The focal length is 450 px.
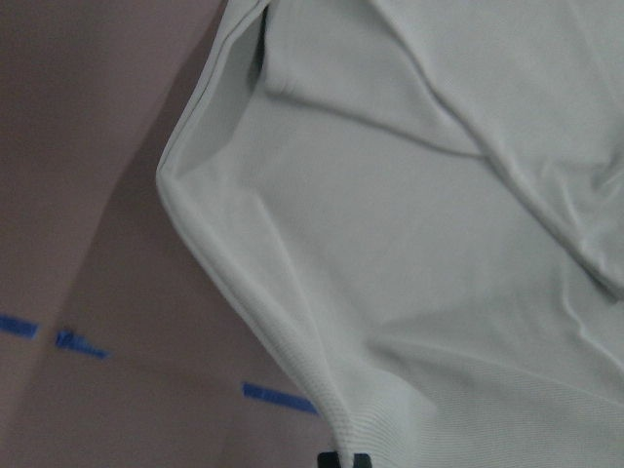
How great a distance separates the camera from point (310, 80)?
1.099 ft

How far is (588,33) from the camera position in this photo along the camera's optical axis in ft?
1.363

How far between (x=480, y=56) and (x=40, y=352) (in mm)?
398

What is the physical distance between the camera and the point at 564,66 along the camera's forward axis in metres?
0.411

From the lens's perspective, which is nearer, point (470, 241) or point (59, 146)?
point (59, 146)

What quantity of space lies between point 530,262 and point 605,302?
11.2 cm

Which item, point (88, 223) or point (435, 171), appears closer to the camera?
point (88, 223)

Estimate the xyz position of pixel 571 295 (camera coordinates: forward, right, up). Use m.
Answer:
(0.446, 0.255, -0.058)

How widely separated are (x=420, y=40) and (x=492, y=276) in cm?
21.3

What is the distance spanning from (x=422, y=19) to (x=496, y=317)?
0.870 ft

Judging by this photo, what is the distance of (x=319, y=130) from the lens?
0.342 m

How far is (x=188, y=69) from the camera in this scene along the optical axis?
30.5 centimetres

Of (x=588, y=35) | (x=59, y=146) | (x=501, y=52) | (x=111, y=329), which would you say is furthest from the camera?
(x=588, y=35)

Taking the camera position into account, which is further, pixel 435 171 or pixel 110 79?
pixel 435 171

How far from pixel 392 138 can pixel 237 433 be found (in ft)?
0.849

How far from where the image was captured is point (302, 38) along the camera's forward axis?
0.328 meters

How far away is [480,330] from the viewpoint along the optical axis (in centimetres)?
40.9

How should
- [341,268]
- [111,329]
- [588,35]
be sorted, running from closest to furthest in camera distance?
1. [111,329]
2. [341,268]
3. [588,35]

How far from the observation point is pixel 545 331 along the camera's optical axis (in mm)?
437

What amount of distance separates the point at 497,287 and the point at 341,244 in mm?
162

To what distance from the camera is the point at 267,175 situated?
1.093 feet

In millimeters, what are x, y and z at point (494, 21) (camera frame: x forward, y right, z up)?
(380, 153, 180)

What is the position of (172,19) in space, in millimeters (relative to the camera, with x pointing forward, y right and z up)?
(297, -92, 143)
